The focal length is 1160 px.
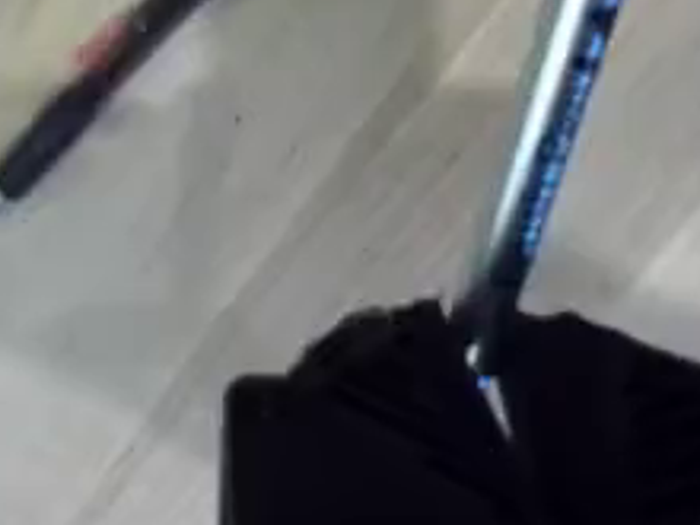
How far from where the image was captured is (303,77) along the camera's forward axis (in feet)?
1.025

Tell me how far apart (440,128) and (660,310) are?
0.283 feet

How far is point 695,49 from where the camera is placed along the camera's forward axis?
1.060ft

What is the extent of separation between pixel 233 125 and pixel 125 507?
0.126 metres

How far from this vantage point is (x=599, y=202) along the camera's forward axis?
0.336 meters

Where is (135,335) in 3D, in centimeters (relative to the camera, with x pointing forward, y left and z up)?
(33.4, 6.3, -2.1)

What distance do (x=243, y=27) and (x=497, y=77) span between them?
70mm

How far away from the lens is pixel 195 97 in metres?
0.311

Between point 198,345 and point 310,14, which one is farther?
point 198,345

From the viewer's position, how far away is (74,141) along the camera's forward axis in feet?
0.998

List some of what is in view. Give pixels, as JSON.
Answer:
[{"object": "silvery pen", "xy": [552, 77]}]

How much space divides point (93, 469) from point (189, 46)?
13.3 centimetres

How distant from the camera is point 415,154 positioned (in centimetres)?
32.4

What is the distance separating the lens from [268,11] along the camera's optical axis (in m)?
0.305

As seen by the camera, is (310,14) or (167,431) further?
(167,431)

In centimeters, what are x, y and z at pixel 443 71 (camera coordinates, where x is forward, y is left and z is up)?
(31.7, -2.4, 5.1)

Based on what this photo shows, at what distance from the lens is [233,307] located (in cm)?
33.5
